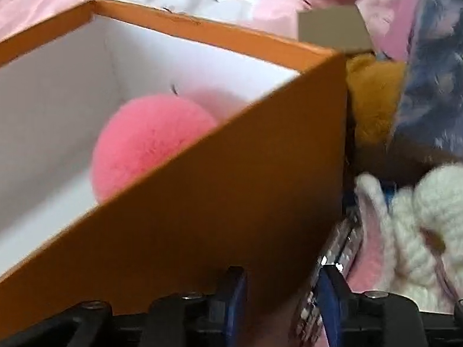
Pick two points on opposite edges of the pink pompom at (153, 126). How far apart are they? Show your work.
Physical size ~ 6.6 cm
Edge pixels: (91, 168), (192, 101)
Size in pixels = sqrt((192 - 91)**2 + (168 - 101)**2) = 121 px
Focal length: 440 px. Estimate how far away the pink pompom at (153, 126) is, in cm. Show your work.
Distance = focal length * physical size / size in pixels = 440 * 6.6 / 121 = 24.0 cm
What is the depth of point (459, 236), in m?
0.159
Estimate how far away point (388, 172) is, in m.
0.230
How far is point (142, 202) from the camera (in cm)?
12.0
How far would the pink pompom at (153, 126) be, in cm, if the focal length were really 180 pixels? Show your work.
Distance = focal length * physical size / size in pixels = 180 * 6.6 / 121 = 9.8 cm
